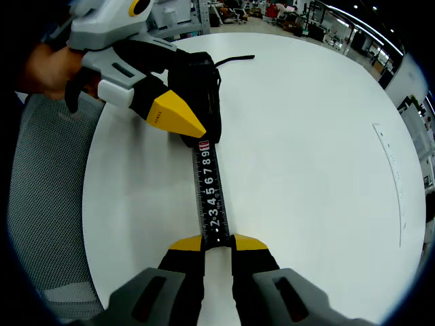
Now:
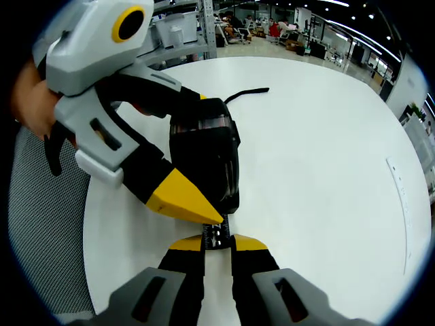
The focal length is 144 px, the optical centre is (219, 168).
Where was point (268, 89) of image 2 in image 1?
[255, 57]
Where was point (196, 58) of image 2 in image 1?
[190, 36]
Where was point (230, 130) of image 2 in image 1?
[213, 68]
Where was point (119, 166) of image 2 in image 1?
[132, 86]
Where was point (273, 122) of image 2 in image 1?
[258, 81]
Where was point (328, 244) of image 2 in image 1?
[314, 181]
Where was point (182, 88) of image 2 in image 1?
[177, 49]
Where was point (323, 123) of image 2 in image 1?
[305, 85]
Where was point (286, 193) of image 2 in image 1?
[268, 132]
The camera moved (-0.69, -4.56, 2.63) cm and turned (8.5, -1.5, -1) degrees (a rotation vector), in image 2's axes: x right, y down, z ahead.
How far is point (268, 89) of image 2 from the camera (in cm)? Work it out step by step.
In image 1: (255, 57)
Lens distortion: too large to triangulate
Depth ≈ 22.6 cm
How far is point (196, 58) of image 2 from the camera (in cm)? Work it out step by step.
In image 1: (190, 36)
Lens distortion: too large to triangulate
Depth ≈ 142.2 cm
